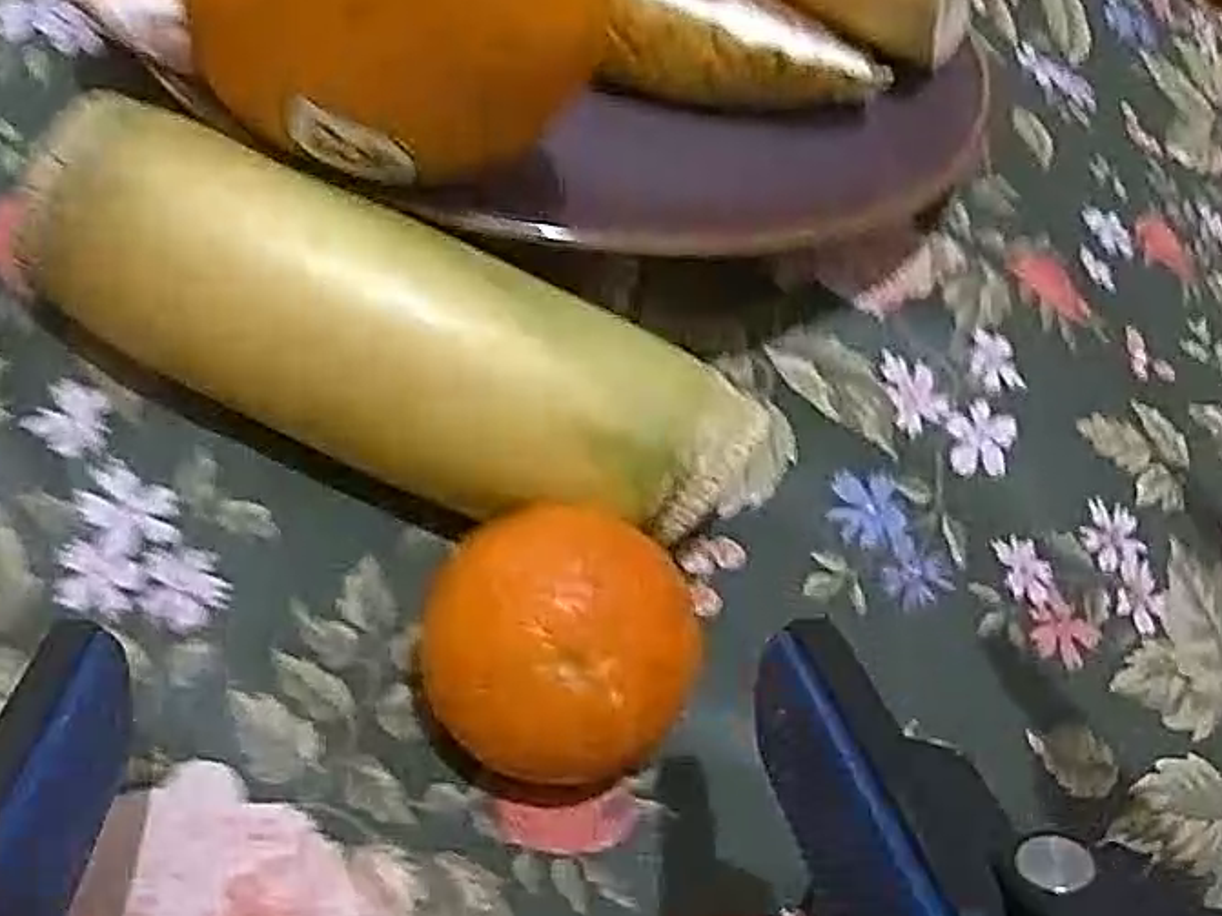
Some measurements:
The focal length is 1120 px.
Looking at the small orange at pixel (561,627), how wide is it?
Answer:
Just about 3.6 cm.
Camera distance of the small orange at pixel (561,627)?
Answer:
The depth is 13.3 cm.
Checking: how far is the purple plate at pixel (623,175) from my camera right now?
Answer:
Approximately 20.9 cm.
